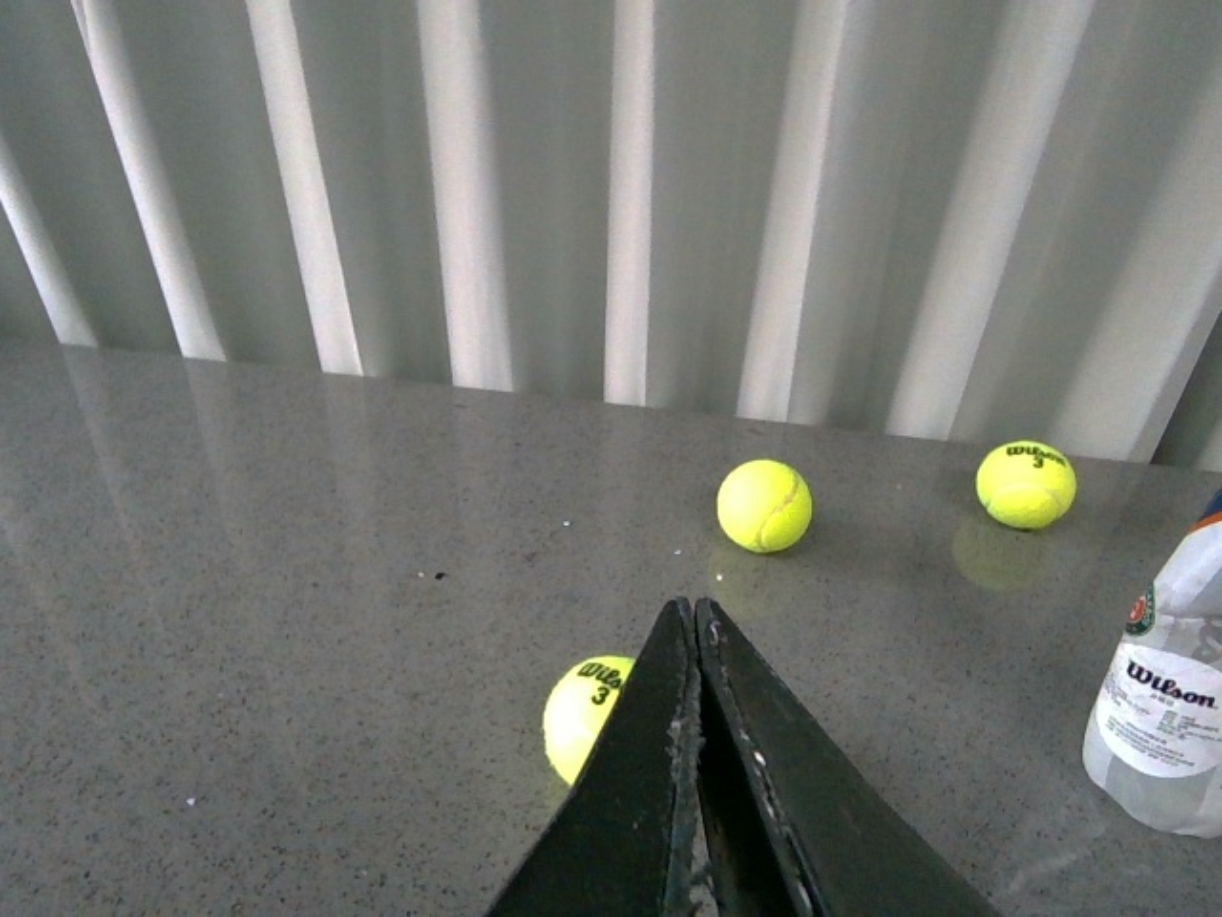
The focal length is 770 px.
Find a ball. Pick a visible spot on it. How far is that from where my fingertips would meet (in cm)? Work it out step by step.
Where the fingertips would meet: at (677, 630), depth ≈ 10.2 cm
Ball: at (766, 507), depth ≈ 52.8 cm
Ahead = object depth - fingertip depth = 52.8 - 10.2 = 42.6 cm
Right of the fingertips ≈ 9.9 cm
Down from the fingertips ≈ 0.4 cm
Distance = √(ahead² + right² + down²) = √(42.6² + 9.9² + 0.4²) = 43.7 cm
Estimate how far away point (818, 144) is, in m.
0.599
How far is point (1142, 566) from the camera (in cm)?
56.8
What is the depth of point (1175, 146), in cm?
56.1
